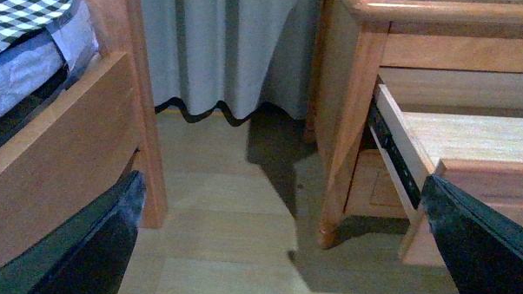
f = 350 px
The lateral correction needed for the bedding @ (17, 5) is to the left.
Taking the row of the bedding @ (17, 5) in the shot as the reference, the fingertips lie below it.
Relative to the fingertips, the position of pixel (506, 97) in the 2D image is higher.
